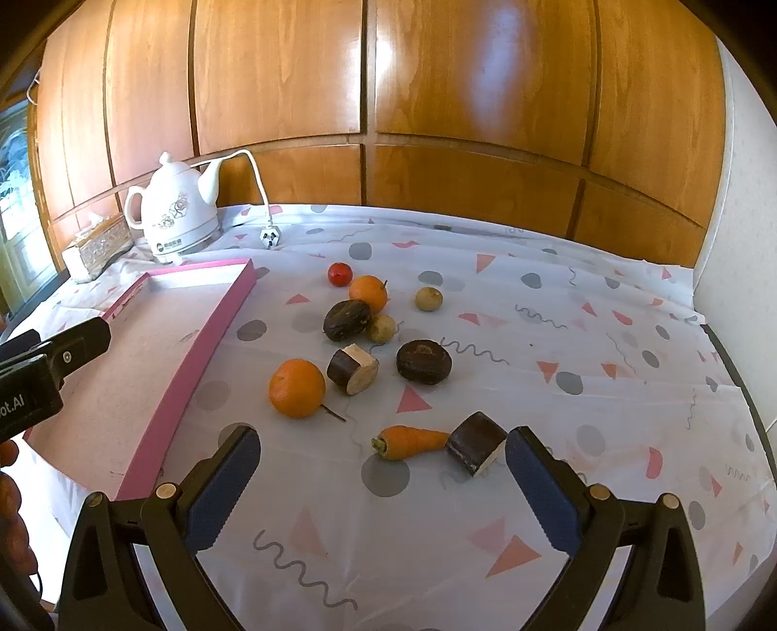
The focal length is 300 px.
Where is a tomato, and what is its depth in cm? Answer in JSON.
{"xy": [341, 272], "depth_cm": 32.9}
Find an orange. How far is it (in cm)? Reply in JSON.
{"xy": [297, 386], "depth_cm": 18.8}
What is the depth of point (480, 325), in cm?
29.5
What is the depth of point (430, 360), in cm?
22.7
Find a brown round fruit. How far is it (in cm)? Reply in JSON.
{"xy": [427, 296], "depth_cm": 30.2}
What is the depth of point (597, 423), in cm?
19.8
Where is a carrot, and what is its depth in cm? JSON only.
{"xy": [397, 441], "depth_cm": 17.5}
